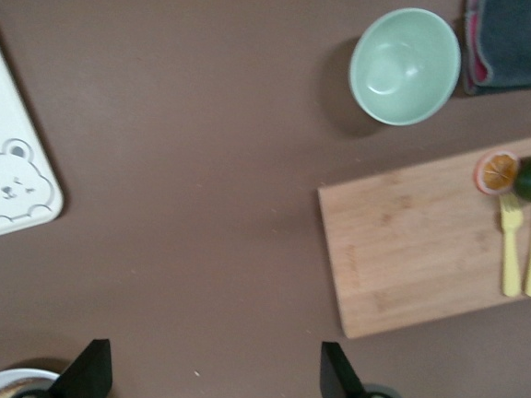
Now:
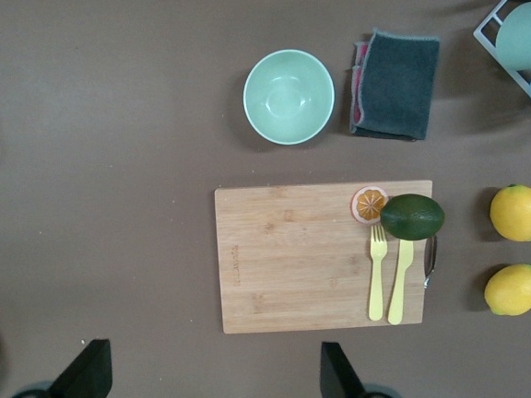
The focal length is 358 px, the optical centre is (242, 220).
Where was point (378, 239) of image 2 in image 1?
[510, 208]
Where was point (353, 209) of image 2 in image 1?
[479, 181]
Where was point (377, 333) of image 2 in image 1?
[514, 309]
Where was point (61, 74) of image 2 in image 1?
[126, 92]
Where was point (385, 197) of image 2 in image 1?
[516, 160]
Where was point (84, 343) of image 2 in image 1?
[199, 374]
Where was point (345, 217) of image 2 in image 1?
[469, 192]
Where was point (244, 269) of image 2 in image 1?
[363, 268]
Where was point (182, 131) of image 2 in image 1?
[272, 130]
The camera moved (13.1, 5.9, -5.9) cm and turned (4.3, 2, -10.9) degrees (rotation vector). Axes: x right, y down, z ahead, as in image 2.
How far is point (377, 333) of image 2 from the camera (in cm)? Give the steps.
Same point in image 1: (514, 309)
Lens distortion: small
Without the rotation = (514, 309) rotated by (-4.3, -2, 10.9) degrees = (478, 385)
Shift in x = 478 - 377 = 101 px
Pixels from centre = 478 - 242 = 236 px
Depth = (focal length × move right - pixels from centre × move ahead) / shift = (358 × 13.1 - 236 × (-5.9)) / 101 = (4689.8 - (-1392.4)) / 101 = 6082.2 / 101 = 60.2 cm
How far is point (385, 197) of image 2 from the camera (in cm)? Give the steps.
Same point in image 1: (516, 160)
Lens distortion: small
Without the rotation = (516, 160) rotated by (-4.3, -2, 10.9) degrees = (499, 238)
Shift in x = 499 - 385 = 114 px
Pixels from centre = 499 - 242 = 257 px
Depth = (focal length × move right - pixels from centre × move ahead) / shift = (358 × 13.1 - 257 × (-5.9)) / 114 = (4689.8 - (-1516.3)) / 114 = 6206.1 / 114 = 54.4 cm
